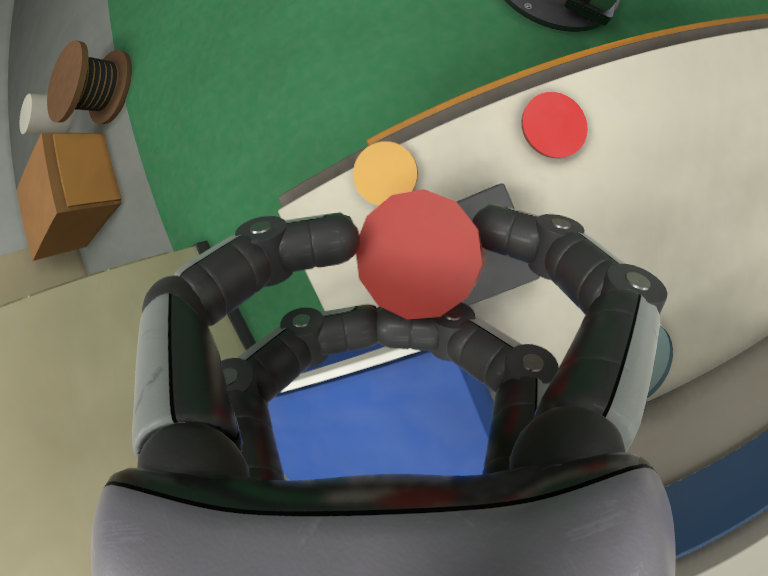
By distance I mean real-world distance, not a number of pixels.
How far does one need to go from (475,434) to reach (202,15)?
6.042 ft

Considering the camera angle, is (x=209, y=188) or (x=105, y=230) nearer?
(x=209, y=188)

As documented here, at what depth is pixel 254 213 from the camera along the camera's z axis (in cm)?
129.2

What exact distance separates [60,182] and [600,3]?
228.3cm

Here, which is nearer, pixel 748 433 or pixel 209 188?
pixel 748 433

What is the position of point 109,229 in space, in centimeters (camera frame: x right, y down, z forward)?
(-157.2, -33.5, 155.6)

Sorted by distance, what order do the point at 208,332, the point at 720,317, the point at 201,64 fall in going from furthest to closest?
the point at 201,64
the point at 720,317
the point at 208,332

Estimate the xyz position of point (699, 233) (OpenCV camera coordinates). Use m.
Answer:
(0.316, -0.054, 0.247)

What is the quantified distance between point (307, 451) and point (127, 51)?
85.75 inches

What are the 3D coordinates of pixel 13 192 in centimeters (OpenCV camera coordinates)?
(-342.0, -88.1, 183.1)

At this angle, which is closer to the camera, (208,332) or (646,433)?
(208,332)

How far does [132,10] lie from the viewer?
1.164 metres

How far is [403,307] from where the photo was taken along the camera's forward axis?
0.353 feet

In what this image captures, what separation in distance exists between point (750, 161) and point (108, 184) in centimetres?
224.2

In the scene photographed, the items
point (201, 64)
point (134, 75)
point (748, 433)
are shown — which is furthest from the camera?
point (134, 75)

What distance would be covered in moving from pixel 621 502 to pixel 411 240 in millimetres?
88

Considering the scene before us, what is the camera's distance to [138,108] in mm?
1305

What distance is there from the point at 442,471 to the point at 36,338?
1.032 meters

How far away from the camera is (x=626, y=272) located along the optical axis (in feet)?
0.241

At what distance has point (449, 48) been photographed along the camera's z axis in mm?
965

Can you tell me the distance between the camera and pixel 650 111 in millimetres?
232

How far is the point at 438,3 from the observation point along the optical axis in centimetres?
92.0

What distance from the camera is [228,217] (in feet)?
4.350
